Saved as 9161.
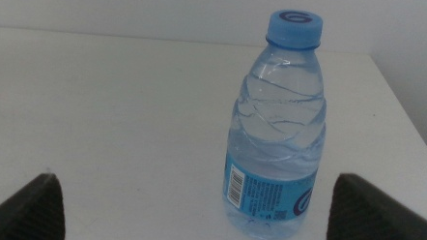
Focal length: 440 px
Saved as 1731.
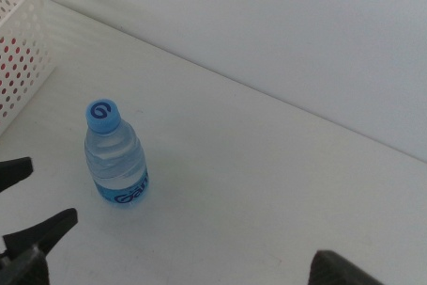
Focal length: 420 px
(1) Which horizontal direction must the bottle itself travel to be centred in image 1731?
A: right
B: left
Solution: A
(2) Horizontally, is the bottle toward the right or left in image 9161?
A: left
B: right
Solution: B
